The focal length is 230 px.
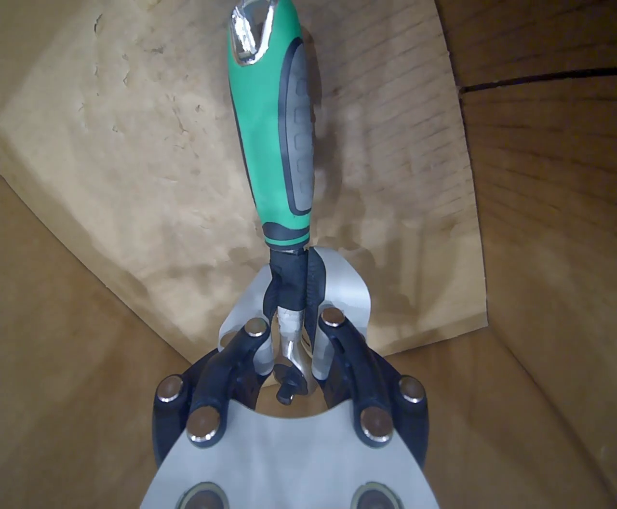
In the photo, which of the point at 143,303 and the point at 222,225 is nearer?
the point at 222,225

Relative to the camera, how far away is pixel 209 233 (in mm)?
131

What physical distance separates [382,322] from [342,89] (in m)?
0.139

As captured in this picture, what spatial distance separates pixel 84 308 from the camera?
0.141 m

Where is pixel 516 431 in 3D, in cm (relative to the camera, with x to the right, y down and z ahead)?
(11.4, 8.9, 10.8)

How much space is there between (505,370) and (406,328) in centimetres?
6.0

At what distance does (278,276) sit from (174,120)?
85 mm

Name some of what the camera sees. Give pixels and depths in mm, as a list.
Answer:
- wrench (272,120): 65 mm

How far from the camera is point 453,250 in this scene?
0.126 meters

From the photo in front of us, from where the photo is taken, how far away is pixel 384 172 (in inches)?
4.23

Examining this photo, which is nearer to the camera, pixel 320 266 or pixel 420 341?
pixel 320 266

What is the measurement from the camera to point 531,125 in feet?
0.202

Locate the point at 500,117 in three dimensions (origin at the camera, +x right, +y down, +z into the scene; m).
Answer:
(0.071, -0.049, 0.073)

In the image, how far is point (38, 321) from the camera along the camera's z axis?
0.119m

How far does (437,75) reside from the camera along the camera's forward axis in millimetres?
85

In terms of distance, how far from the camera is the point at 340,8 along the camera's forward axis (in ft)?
0.253

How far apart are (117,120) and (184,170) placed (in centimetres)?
3.6

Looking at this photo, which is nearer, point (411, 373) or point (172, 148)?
point (172, 148)
